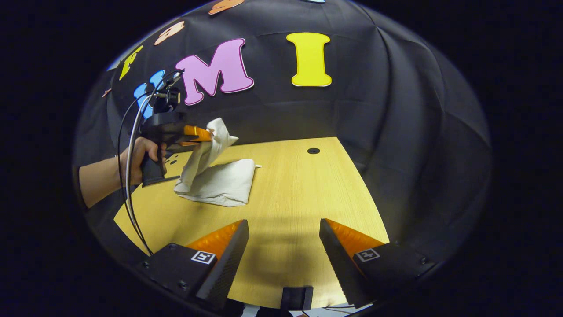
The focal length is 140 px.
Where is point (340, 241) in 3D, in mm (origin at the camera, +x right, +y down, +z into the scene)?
(49, 76, 95)

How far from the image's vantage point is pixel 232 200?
15.24 inches

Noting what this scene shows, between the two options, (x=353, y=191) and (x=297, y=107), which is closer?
(x=353, y=191)

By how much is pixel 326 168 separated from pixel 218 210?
0.380 m

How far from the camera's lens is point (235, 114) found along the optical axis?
60.3 centimetres

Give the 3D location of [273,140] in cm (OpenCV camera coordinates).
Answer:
(-4.6, -12.6, 70.8)

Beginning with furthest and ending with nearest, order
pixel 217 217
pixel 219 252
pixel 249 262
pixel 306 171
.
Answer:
1. pixel 306 171
2. pixel 217 217
3. pixel 249 262
4. pixel 219 252

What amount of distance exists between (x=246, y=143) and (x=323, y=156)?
1.356 feet

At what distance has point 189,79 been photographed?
1.445 ft

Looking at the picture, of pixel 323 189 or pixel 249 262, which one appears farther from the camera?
pixel 323 189

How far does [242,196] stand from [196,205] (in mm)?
178

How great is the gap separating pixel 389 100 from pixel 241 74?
26.15 inches

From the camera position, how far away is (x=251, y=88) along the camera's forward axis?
511mm

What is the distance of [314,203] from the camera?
0.345m

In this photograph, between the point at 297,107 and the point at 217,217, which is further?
the point at 297,107

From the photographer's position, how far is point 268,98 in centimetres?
54.7

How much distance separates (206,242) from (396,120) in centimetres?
71.9

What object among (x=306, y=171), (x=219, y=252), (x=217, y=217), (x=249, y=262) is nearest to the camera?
(x=219, y=252)

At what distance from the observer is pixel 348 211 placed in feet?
0.989

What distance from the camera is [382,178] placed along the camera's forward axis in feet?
1.796

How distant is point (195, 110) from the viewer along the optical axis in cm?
57.1

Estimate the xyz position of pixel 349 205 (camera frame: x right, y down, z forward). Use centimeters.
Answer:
(17.0, 12.5, 31.5)

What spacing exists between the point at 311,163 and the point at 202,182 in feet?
1.321
